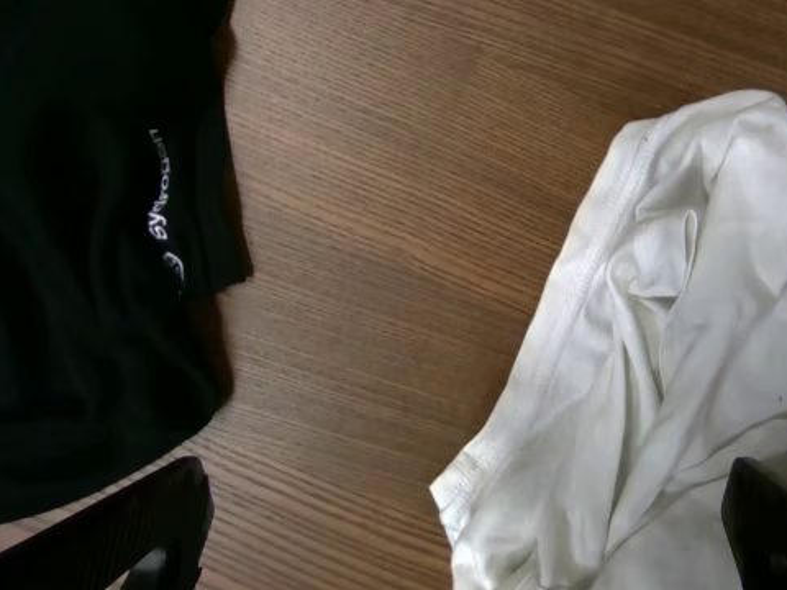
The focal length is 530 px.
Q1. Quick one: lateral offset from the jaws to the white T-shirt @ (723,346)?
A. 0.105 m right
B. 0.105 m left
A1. A

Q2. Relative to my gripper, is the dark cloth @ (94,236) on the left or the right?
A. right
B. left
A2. B

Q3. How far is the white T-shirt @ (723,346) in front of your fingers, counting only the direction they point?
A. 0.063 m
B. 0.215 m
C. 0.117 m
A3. C

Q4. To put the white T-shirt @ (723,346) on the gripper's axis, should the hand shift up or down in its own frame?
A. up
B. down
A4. B

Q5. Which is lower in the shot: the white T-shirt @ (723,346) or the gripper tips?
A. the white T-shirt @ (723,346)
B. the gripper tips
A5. B

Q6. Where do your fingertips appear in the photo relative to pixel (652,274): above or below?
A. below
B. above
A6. A

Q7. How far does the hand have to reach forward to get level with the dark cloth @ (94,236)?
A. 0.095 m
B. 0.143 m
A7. B

